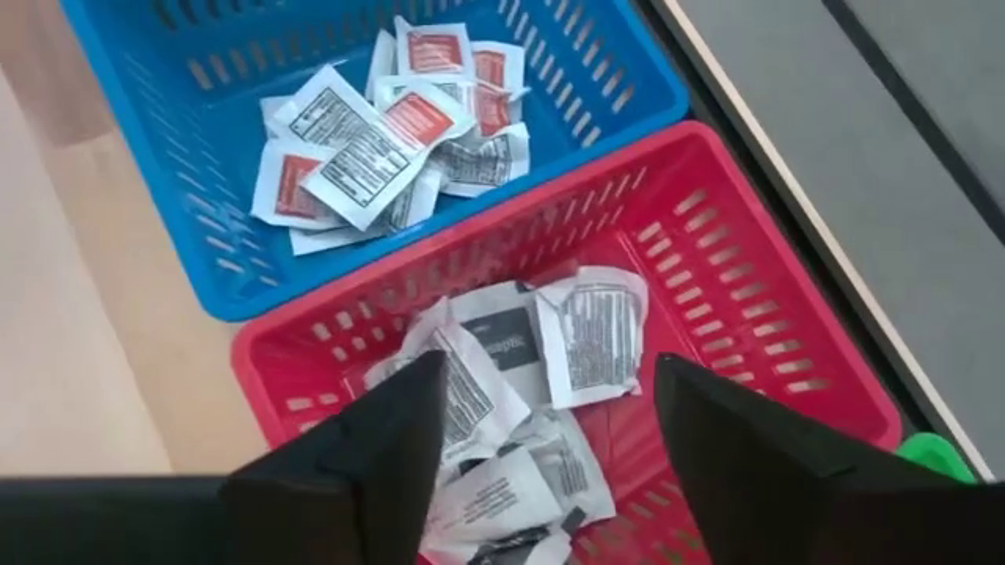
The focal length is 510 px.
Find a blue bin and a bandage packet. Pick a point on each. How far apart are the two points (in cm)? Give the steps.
Blue bin: at (190, 57), depth ≈ 17.2 cm
Bandage packet: at (285, 204), depth ≈ 17.9 cm
Gap across the image ≈ 5.8 cm
Depth gap = 17.9 − 17.2 = 0.7 cm
Total distance = √(gap across the image² + depth gap²) = √(5.8² + 0.7²) = 5.8 cm
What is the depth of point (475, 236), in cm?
14.2
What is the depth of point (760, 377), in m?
0.177
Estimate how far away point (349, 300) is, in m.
0.134
